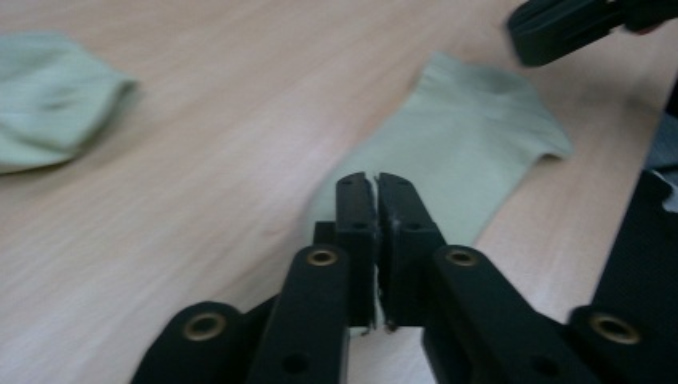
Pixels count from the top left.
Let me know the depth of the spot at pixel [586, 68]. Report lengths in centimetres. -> I'd estimate 25.1 cm.
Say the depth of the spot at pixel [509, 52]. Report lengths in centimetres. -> Its depth is about 24.5 cm.
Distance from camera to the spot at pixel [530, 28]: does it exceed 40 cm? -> No.
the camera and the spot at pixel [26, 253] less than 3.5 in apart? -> No.
